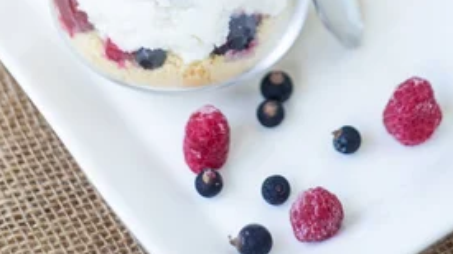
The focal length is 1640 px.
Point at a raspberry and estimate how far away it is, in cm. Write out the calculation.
Pixel: (412, 112)
Edge pixels: (406, 144), (419, 78)
Span in the image = sqrt((419 - 406)**2 + (144 - 78)**2) = 67 px
Actual span ~ 2.3 cm
Depth = focal length * actual span / span in the image = 1640 * 2.3 / 67 = 56.3 cm
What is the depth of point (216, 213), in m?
0.54
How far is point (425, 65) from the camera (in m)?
0.59
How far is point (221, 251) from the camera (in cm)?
53.0
